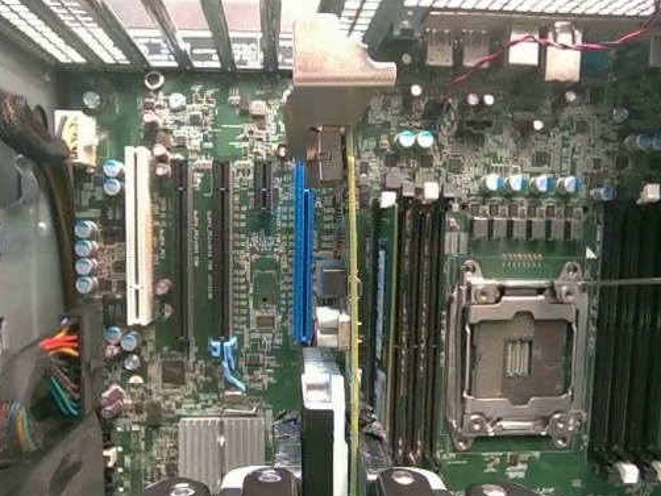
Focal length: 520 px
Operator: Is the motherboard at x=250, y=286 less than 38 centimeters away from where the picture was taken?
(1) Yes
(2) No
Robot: 1
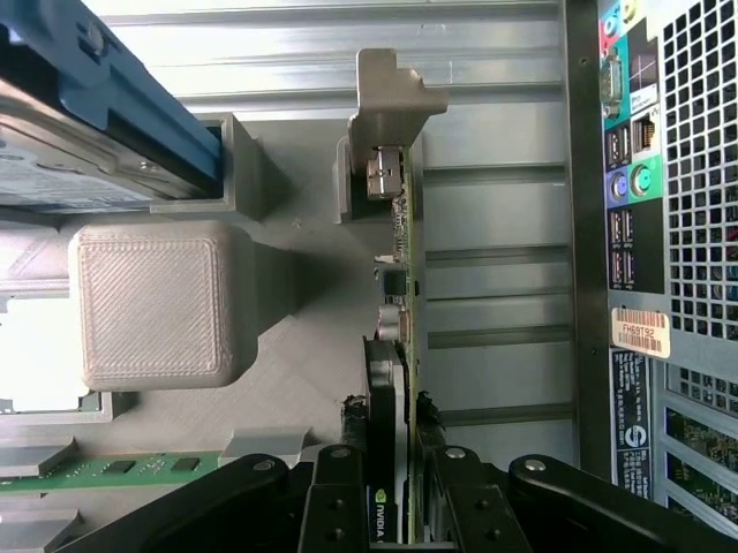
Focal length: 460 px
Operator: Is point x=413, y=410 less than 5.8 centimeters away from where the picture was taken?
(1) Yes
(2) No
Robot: 2
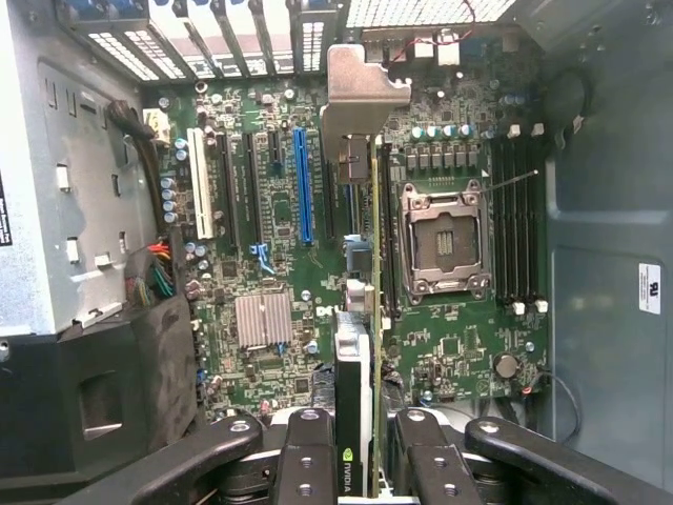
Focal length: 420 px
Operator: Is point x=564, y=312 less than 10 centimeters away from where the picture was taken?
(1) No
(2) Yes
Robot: 1
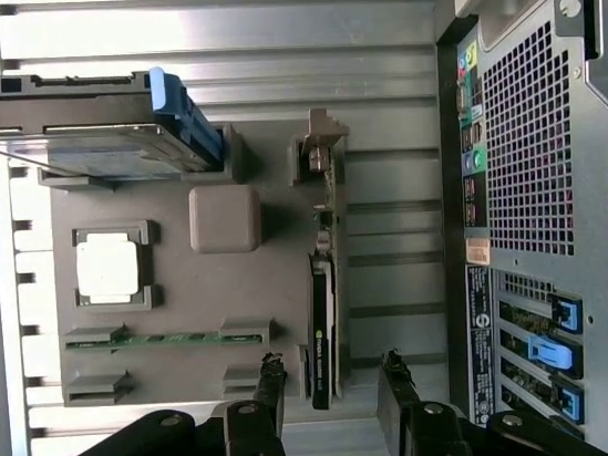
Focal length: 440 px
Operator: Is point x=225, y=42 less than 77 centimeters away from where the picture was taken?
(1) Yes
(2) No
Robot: 1
